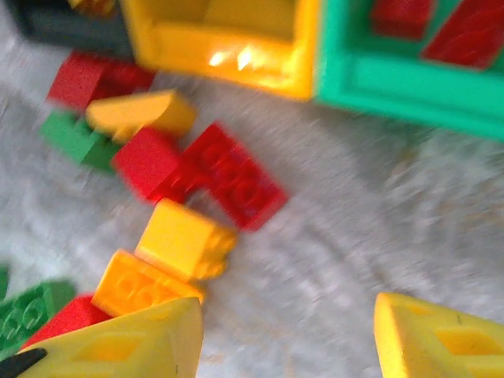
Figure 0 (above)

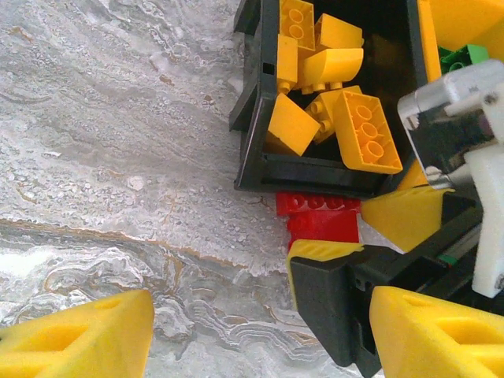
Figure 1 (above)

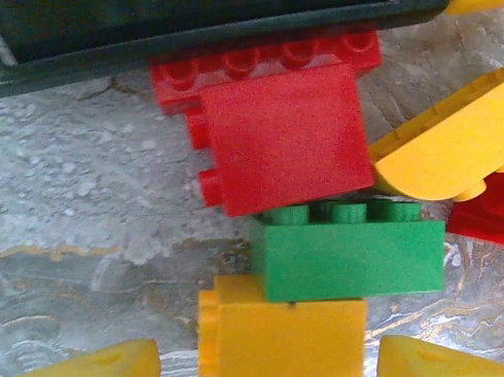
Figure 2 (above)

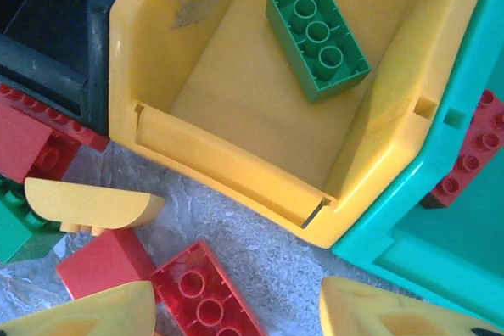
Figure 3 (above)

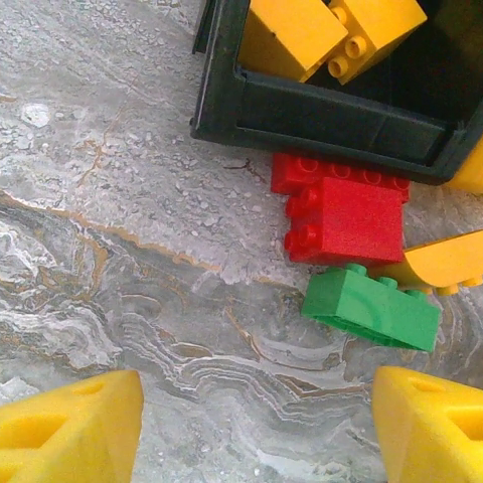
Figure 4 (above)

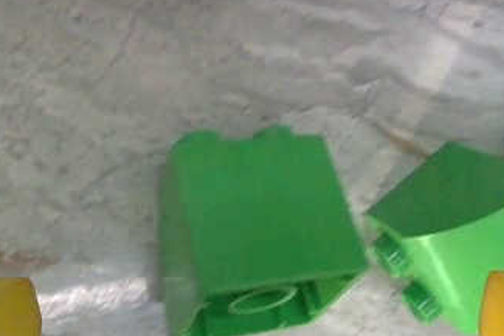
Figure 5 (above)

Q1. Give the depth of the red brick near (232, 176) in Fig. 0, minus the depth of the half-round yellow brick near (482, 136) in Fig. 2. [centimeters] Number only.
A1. 9.8

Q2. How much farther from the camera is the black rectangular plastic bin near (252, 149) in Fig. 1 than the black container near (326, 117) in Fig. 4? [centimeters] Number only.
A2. 2.6

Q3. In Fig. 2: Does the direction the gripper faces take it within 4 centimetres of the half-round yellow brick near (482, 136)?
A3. No.

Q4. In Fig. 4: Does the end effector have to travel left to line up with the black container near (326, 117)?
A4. No.

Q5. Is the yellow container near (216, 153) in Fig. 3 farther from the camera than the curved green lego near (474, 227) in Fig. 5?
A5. Yes.

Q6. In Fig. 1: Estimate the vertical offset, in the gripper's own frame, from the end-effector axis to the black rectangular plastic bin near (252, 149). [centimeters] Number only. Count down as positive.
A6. -1.4

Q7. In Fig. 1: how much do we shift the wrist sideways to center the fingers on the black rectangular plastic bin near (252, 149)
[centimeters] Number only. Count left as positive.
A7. 0.5

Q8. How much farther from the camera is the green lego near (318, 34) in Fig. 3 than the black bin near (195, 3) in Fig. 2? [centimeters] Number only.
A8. 9.5

